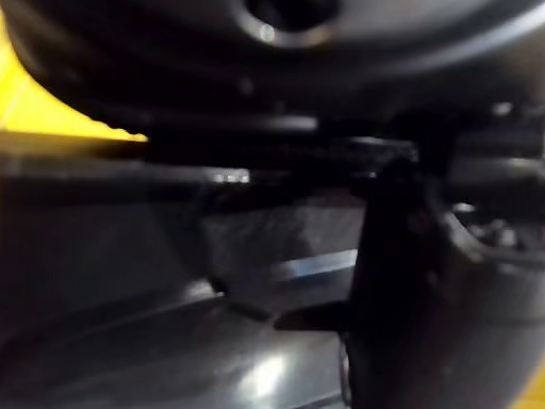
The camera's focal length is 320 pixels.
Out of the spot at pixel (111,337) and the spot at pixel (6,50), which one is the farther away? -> The spot at pixel (6,50).
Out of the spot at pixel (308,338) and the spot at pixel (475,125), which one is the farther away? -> The spot at pixel (308,338).
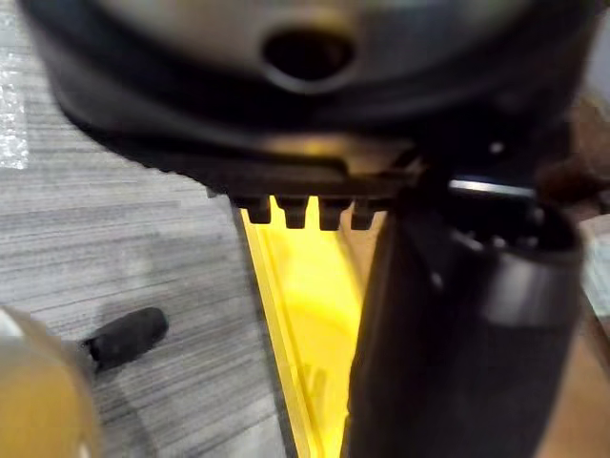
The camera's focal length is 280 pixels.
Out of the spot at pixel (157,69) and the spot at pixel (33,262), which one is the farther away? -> The spot at pixel (33,262).
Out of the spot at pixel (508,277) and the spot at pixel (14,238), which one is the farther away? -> The spot at pixel (14,238).
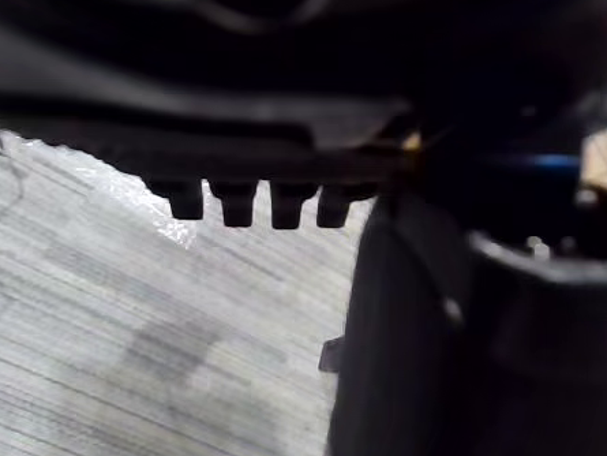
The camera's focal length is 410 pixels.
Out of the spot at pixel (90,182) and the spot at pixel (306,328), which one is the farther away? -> The spot at pixel (306,328).
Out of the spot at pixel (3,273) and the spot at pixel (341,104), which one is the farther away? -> The spot at pixel (3,273).
